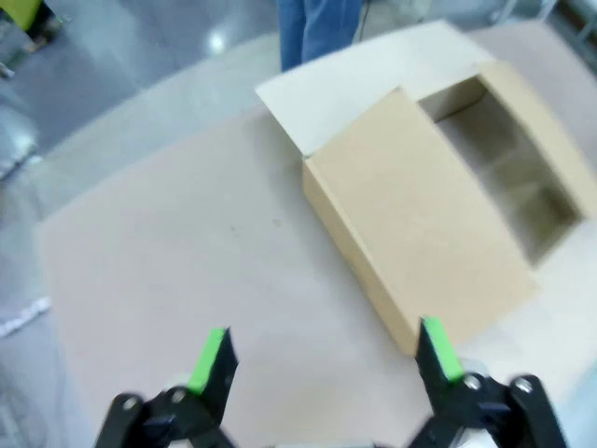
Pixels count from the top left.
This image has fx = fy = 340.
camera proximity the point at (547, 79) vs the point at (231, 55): point at (547, 79)
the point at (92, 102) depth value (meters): 1.59
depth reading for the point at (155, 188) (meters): 0.46
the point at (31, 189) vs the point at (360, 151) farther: point at (31, 189)
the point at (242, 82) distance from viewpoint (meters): 1.58
